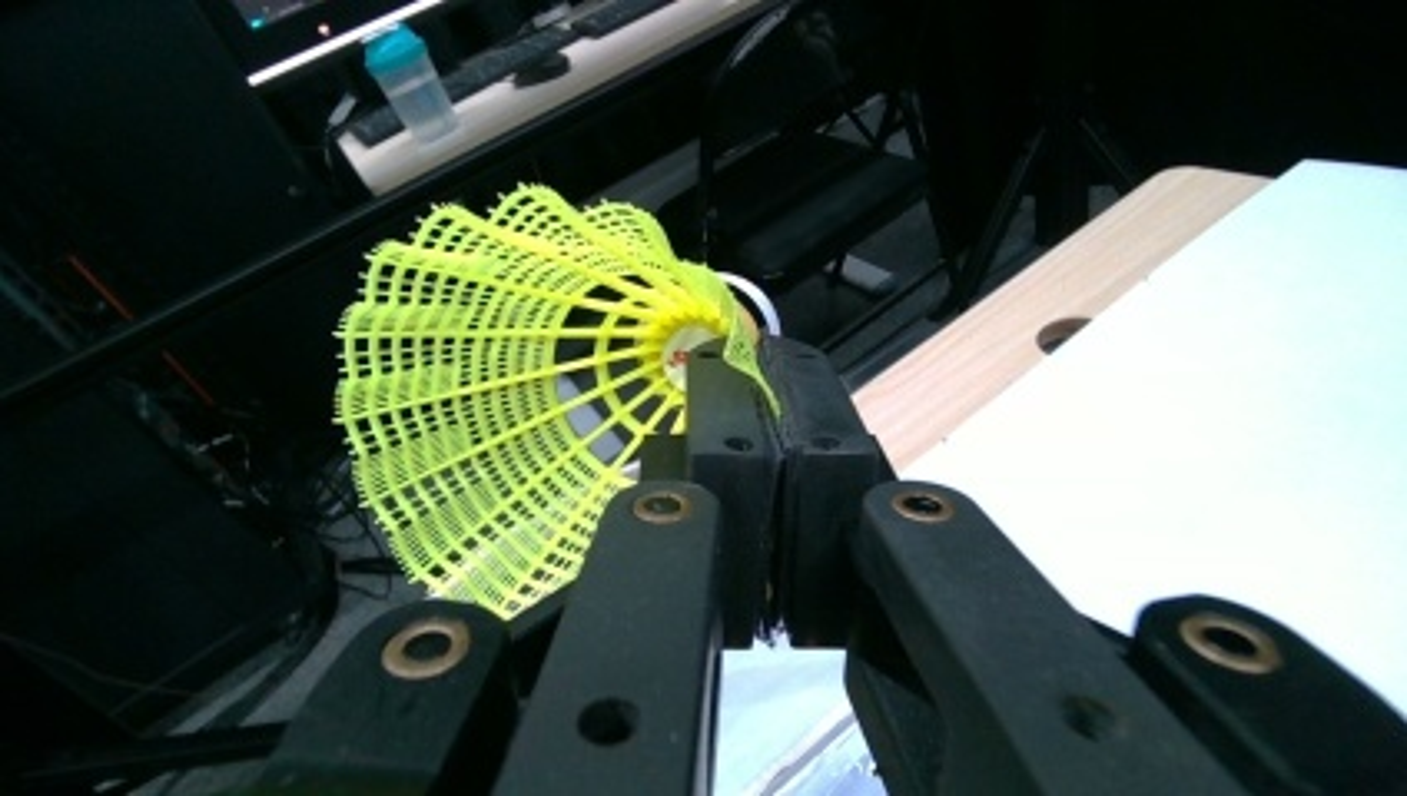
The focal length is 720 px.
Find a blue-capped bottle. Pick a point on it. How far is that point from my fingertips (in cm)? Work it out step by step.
Where the fingertips would meet: pixel (768, 411), depth ≈ 11.2 cm
Blue-capped bottle: pixel (409, 84), depth ≈ 108.9 cm
Ahead = object depth - fingertip depth = 108.9 - 11.2 = 97.7 cm
Right of the fingertips ≈ -45.7 cm
Down from the fingertips ≈ -48.0 cm
Total distance = √(ahead² + right² + down²) = √(97.7² + (-45.7)² + (-48.0)²) = 118.1 cm
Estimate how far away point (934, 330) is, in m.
1.484
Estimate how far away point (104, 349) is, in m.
0.844
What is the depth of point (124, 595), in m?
1.307
